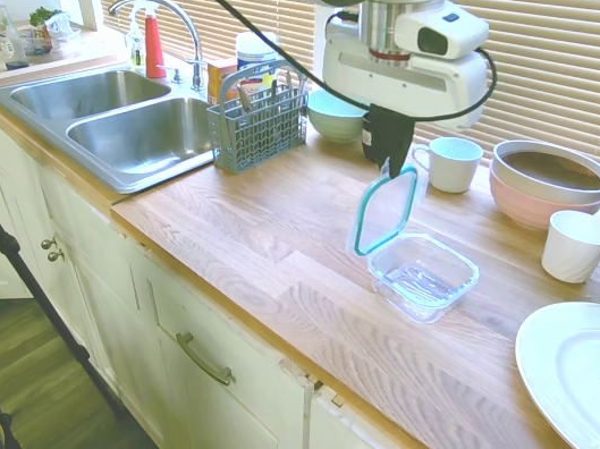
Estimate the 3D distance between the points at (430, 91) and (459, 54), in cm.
5.8
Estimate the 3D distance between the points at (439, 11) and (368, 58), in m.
0.099
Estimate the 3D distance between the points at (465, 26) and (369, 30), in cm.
9.2
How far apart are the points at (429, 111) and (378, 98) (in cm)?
6.7
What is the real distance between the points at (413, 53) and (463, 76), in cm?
5.5
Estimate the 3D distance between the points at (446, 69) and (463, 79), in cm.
2.2
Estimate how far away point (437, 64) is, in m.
0.433
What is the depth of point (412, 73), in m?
0.472
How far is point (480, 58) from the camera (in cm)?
43.0
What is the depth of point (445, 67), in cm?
43.3
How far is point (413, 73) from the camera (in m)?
0.471
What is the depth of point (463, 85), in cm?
42.6
